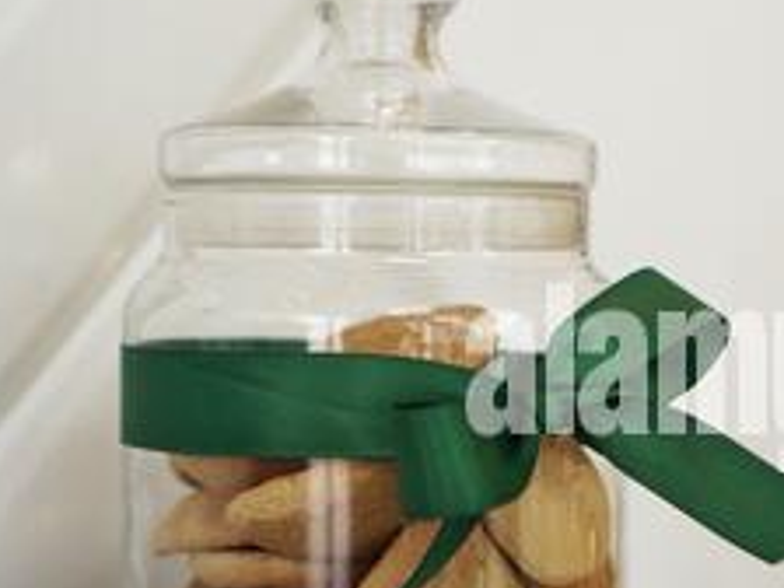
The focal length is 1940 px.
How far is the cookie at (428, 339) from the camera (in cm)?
49.0
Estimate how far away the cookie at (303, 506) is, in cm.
47.4
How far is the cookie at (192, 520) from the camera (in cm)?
49.1
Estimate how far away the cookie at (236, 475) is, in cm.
48.4
